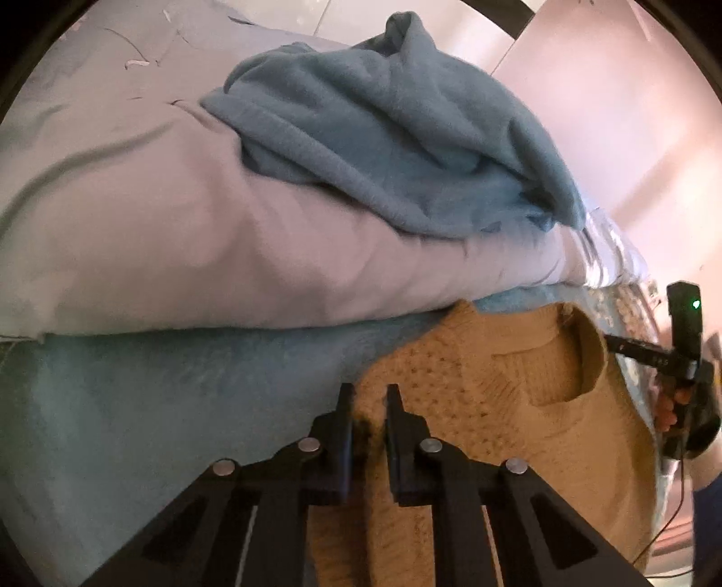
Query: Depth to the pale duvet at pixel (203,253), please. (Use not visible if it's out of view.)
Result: 3.5 in
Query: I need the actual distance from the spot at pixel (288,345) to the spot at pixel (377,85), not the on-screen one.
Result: 5.4 in
